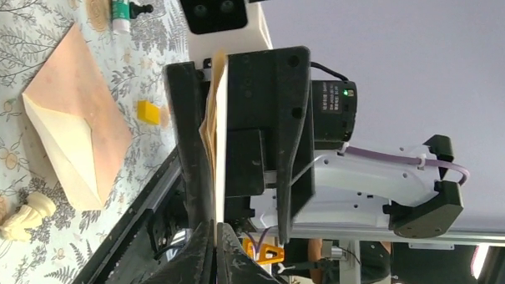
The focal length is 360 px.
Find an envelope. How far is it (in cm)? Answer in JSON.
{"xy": [73, 114], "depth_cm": 35.4}
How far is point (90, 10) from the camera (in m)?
0.38
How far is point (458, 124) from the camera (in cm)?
76.5
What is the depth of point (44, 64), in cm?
31.3
